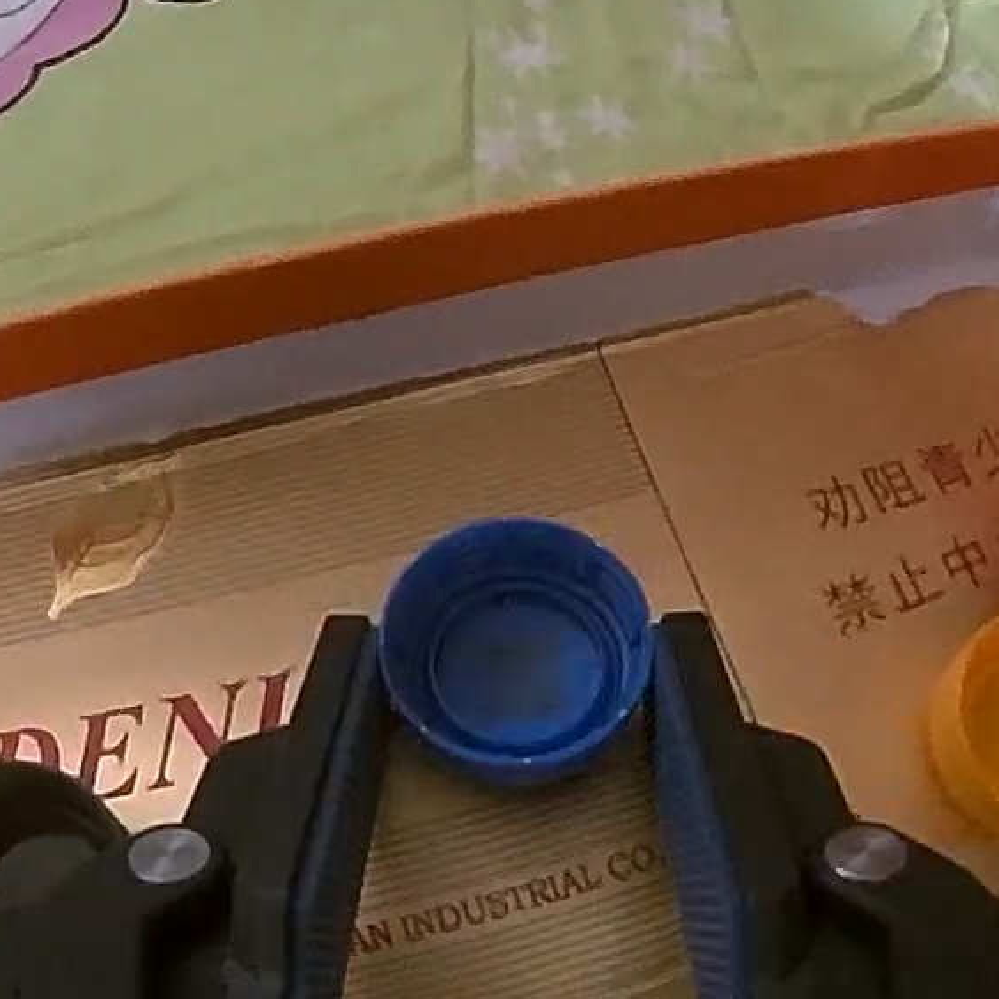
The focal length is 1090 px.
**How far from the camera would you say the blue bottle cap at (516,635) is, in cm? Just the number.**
12.4

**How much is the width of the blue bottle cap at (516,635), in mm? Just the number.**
31

